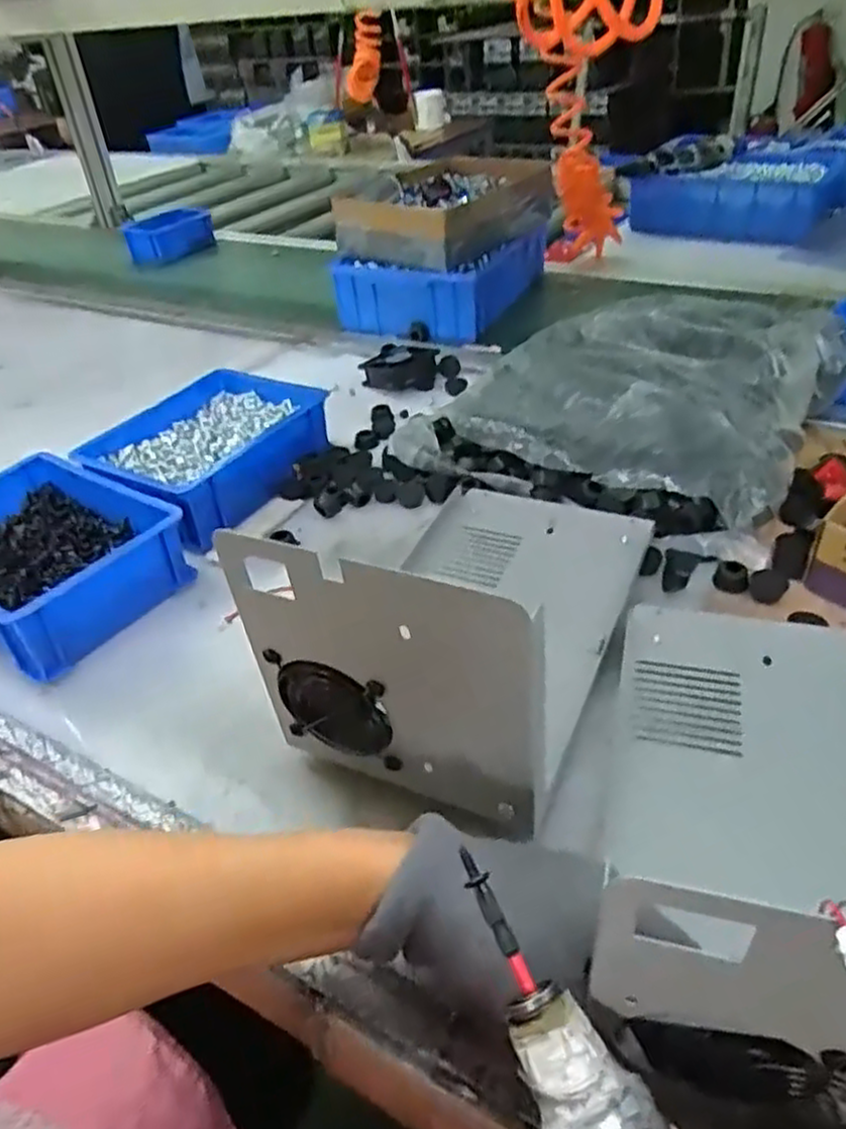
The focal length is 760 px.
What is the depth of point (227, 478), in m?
0.676
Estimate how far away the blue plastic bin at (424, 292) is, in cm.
101.8
